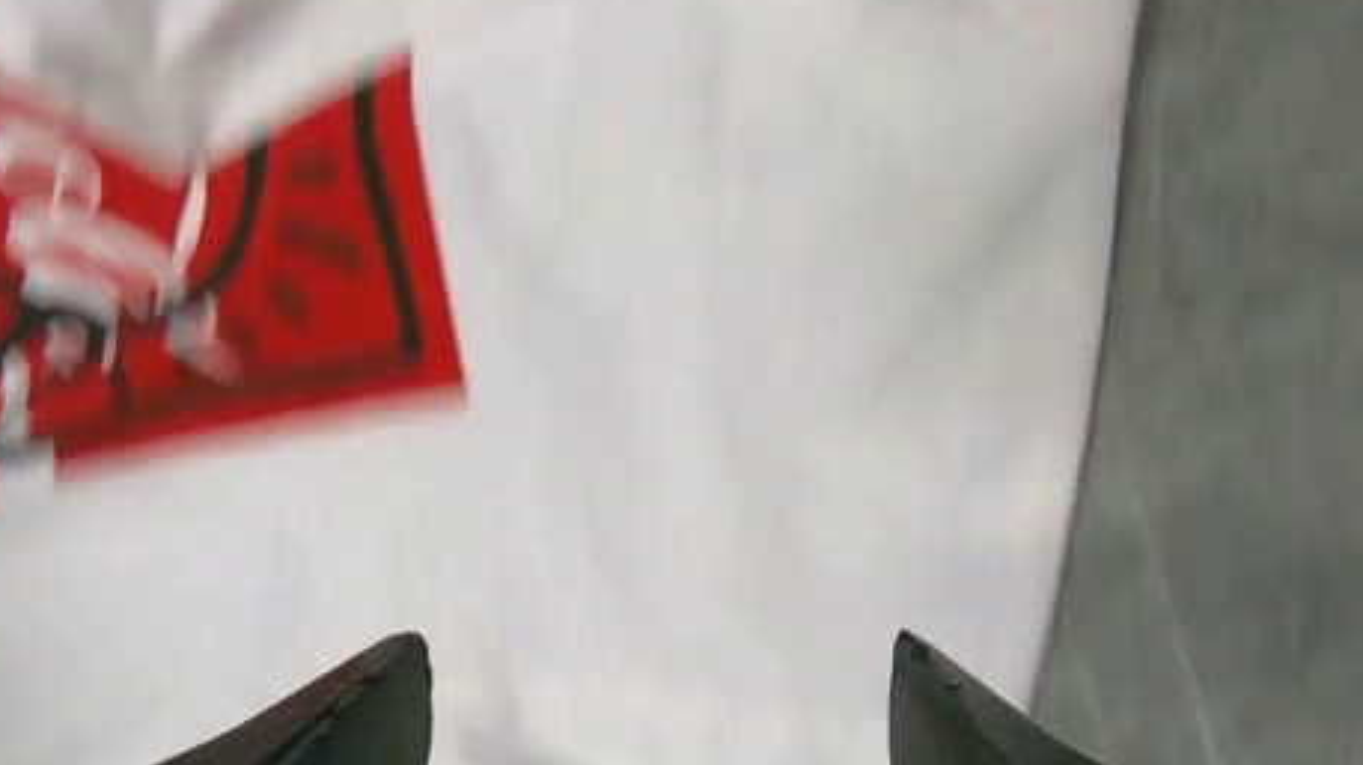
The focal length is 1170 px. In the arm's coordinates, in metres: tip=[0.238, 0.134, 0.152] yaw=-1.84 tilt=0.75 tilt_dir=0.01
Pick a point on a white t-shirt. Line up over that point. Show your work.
White t-shirt: at (602, 319)
Going straight down, the gripper lands at: (827, 505)
Offset right in the image ≈ -0.057 m
Offset up in the image ≈ 0.045 m
Image right, in the arm's axes = (cos(yaw), sin(yaw)) = (cos(-1.84), sin(-1.84)) = (-0.266, -0.964)
Image up, in the arm's axes = (-sin(yaw), cos(yaw)) = (0.964, -0.266)
Move = offset right × image right + offset up × image up = -0.057 × (-0.266, -0.964) + 0.045 × (0.964, -0.266) = (0.059, 0.043) m
Goal = tip + move = (0.238, 0.134) + (0.059, 0.043) = (0.297, 0.177) m
Distance to move = √(0.059² + 0.043²) = 0.073 m
Lined up already (within 0.02 m)? 0.073 ≥ 0.02, so no
